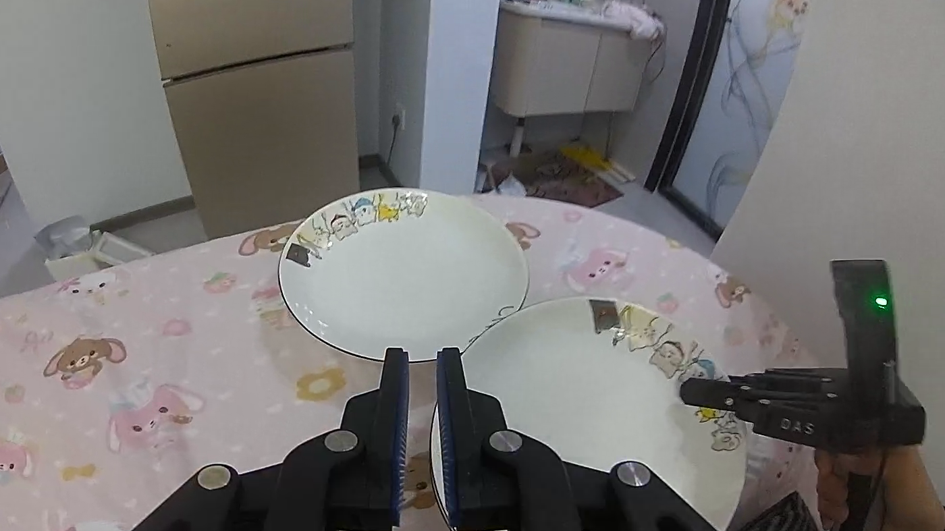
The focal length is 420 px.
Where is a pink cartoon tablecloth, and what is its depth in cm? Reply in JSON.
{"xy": [119, 372], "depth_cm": 26.2}
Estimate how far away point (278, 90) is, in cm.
100.0
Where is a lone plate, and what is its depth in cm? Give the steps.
Position in the image: (402, 284)
Endpoints: (278, 274), (528, 274)
Apparent size = 528 − 278 = 250 px
Physical size ≈ 20.2 cm
Distance from the camera = focal length × physical size ÷ apparent size = 420 × 20.2 ÷ 250 = 33.9 cm
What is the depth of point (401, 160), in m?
1.622
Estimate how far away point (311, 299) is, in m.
0.329
